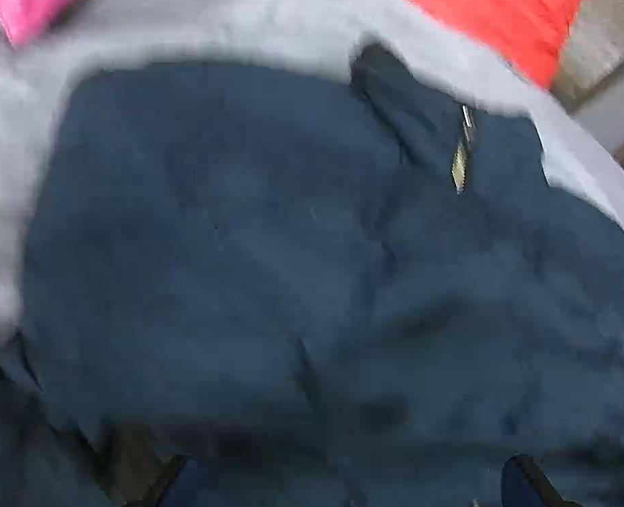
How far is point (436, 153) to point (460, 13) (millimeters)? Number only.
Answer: 473
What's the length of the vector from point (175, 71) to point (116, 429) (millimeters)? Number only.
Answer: 191
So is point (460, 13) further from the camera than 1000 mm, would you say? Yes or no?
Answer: No
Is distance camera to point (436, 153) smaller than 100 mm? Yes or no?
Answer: No
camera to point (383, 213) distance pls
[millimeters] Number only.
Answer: 195
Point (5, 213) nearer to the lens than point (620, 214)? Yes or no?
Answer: Yes
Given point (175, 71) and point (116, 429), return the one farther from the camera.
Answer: point (175, 71)
